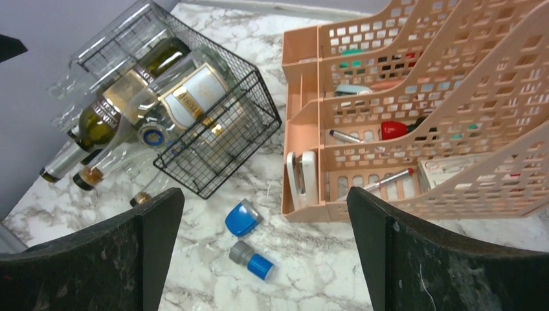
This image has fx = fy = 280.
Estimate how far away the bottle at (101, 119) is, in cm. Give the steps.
True size ≈ 29.1 cm
Edges: (47, 180), (175, 37)
Size in the image = √((175 − 47)² + (180 − 37)²) = 192 px
Depth = focal length × true size / size in the image = 280 × 29.1 / 192 = 42.4 cm
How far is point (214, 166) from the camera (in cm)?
47.7
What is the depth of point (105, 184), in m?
0.578
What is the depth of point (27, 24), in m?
0.575
